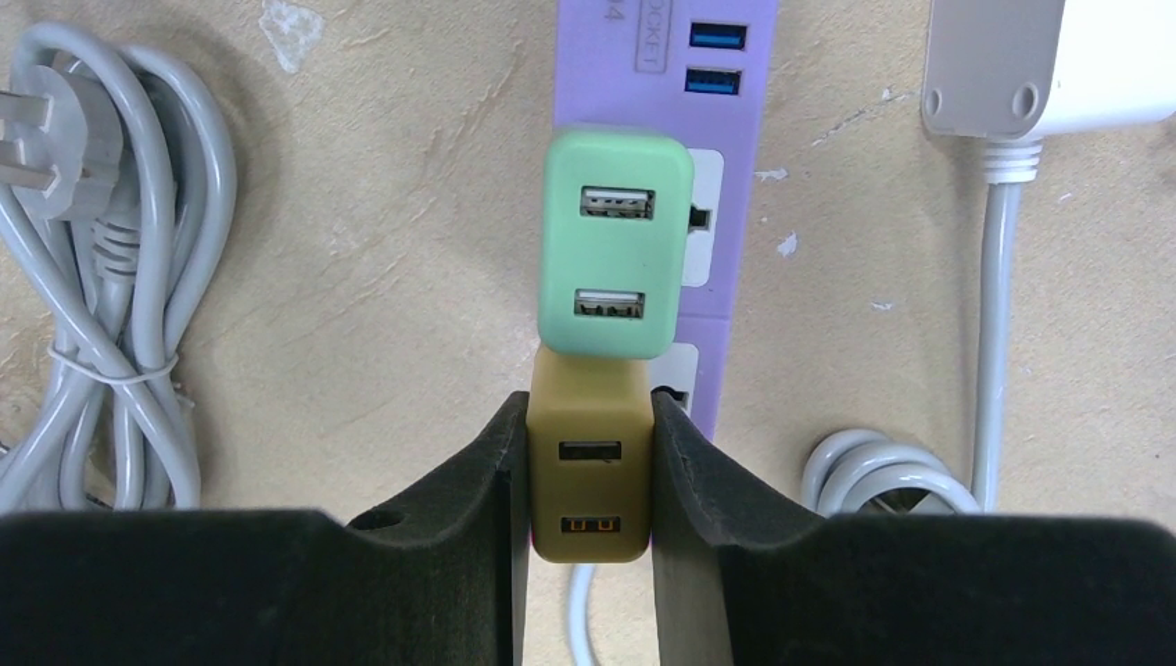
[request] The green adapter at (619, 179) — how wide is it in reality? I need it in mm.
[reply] Approximately 24 millimeters.
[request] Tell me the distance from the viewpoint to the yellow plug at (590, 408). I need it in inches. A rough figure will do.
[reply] 4 inches or so.
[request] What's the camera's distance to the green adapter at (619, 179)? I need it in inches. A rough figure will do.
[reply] About 4 inches from the camera.
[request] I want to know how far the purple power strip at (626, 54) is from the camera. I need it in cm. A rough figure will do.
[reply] That's 13 centimeters.
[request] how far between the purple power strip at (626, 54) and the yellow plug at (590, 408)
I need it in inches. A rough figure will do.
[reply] Roughly 3 inches in a straight line.
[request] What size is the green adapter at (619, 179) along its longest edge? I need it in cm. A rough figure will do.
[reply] 4 centimeters or so.
